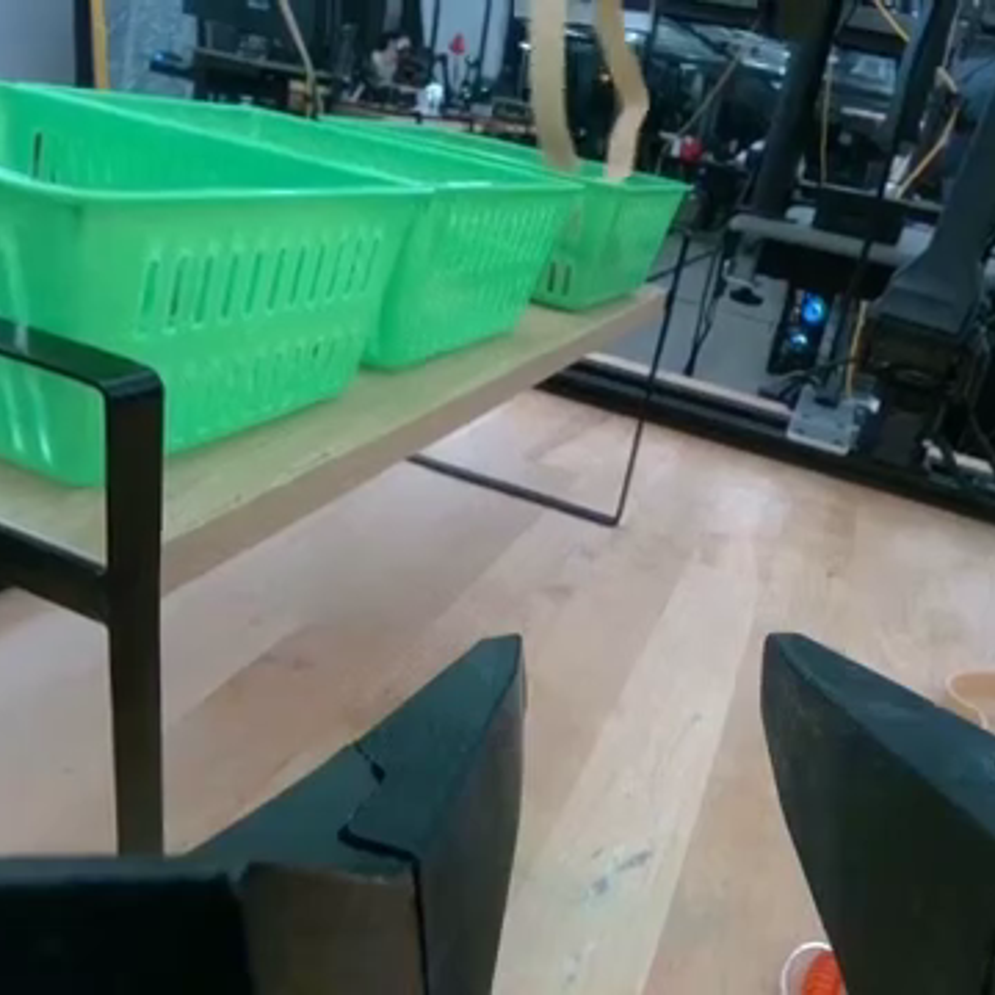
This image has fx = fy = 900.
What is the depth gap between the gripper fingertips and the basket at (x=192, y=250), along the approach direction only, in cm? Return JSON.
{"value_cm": 7}
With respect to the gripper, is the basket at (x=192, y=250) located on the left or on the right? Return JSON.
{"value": "left"}
